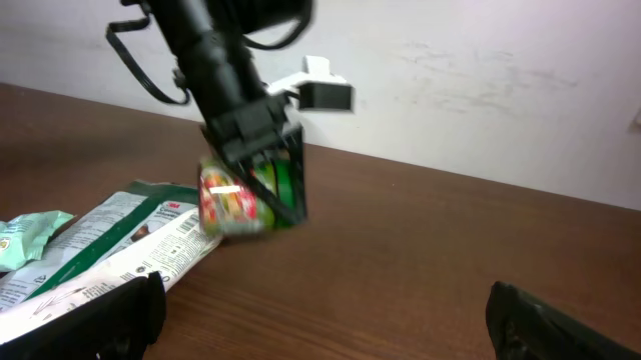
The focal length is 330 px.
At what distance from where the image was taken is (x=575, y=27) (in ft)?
1.537

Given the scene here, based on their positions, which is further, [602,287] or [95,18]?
[95,18]

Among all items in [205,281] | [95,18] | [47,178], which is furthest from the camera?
[95,18]

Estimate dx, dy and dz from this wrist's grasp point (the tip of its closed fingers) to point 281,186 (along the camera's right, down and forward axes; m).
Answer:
(-0.030, -0.028, 0.178)

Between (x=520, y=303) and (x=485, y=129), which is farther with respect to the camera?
(x=485, y=129)

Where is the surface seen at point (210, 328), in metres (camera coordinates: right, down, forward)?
(-0.090, 0.127, 0.274)

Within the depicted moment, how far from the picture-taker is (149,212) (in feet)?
1.245

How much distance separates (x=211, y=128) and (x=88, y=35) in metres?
0.658

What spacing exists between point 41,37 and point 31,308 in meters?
0.765

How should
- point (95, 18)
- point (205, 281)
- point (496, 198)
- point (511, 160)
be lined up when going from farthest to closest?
point (95, 18)
point (511, 160)
point (496, 198)
point (205, 281)

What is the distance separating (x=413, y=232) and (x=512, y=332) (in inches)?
13.86

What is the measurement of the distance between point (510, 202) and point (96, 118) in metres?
0.794

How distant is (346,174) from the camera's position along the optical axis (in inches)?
21.62

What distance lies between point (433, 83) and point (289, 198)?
1.294ft

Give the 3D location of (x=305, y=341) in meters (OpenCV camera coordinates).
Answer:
(-0.010, 0.137, 0.272)

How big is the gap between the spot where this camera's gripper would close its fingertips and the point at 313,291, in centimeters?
23.8

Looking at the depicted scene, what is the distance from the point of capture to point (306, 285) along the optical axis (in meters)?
0.327

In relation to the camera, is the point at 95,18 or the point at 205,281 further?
the point at 95,18

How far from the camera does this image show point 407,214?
1.512ft

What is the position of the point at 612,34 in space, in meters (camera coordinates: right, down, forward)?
(0.421, -0.207, 0.461)

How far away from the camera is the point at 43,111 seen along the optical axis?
0.664m

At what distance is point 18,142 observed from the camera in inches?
21.04

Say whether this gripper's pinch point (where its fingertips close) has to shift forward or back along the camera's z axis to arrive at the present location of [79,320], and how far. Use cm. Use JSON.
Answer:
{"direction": "back", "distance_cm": 2.9}

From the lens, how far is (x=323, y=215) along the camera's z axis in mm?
437

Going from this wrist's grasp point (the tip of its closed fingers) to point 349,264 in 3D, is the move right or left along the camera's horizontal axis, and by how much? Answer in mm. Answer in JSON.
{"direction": "right", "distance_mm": 35}

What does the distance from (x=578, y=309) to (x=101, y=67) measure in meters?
0.921

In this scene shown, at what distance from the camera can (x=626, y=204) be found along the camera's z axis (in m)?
0.551
